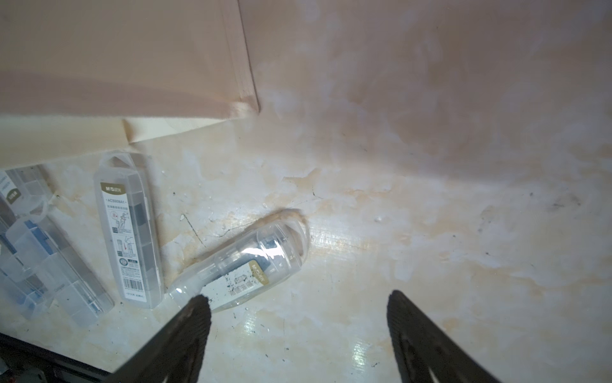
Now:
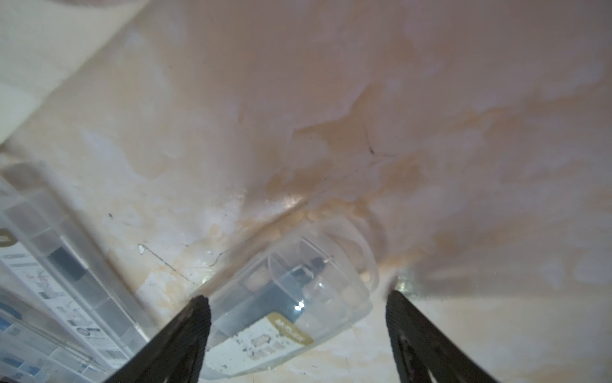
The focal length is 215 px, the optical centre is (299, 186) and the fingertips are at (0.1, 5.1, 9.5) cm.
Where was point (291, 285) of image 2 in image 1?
[266, 247]
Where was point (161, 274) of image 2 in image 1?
[186, 236]
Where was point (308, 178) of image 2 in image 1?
[285, 199]
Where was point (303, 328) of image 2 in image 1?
[266, 273]
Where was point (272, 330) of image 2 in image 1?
[249, 272]
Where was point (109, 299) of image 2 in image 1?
[150, 243]
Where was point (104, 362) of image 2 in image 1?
[121, 291]
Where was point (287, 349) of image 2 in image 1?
[253, 287]
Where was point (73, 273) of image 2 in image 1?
[141, 220]
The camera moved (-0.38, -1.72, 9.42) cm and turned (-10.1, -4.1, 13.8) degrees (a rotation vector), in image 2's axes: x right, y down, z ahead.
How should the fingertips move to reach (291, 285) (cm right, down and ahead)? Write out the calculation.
In image 1: (266, 247)
Lens distortion: small
With the camera's turn undone = (266, 247) rotated by (10.1, 4.1, -13.8) degrees = (293, 212)
Shift in y = 212 − 285 = -73 px
Pixels from centre = 212 − 186 = 26 px
Depth = (focal length × move down − pixels from centre × move ahead) / shift = (215 × (-1.72) − 26 × 9.42) / (-73) = (-369.8 − 244.92) / (-73) = -614.72 / (-73) = 8.4 cm
Right of the camera ≈ -0.3 cm
Down from the camera ≈ 3.6 cm
Offset = (right, down, depth) − fingertips = (-0.3, 3.6, 8.4) − (0.1, 5.1, 9.5) = (-0.4, -1.5, -1.1) cm
Would closing now pinch that exact spot? maybe
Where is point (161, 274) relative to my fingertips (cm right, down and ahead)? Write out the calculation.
In image 1: (186, 236)
Lens distortion: small
With the camera's turn undone = (186, 236) rotated by (10.1, 4.1, -13.8) degrees = (218, 219)
Shift in x = 218 − 161 = 57 px
Pixels from centre = 218 − 299 = -81 px
Depth = (focal length × move right − pixels from centre × move ahead) / shift = (215 × (-0.38) − (-81) × 9.42) / 57 = (-81.7 − (-763.02)) / 57 = 681.32 / 57 = 12.0 cm
Right of the camera ≈ -7.8 cm
Down from the camera ≈ 4.5 cm
Offset = (right, down, depth) − fingertips = (-7.8, 4.5, 12.0) − (0.1, 5.1, 9.5) = (-7.9, -0.6, 2.5) cm
Would closing now pinch that exact spot? no
